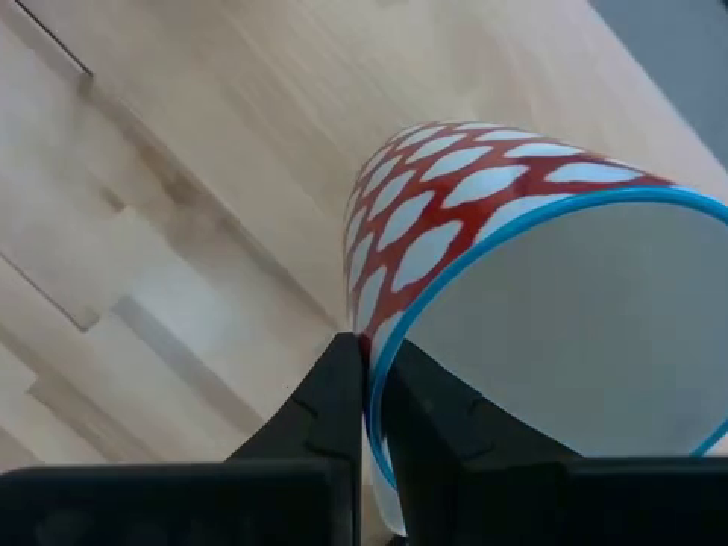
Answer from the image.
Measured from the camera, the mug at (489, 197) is 0.095 m away.
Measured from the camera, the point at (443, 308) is 0.139 m away.
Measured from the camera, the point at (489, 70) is 0.240 m away.
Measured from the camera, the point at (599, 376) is 0.137 m away.
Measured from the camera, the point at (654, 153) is 0.257 m away.
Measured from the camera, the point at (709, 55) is 1.428 m away.
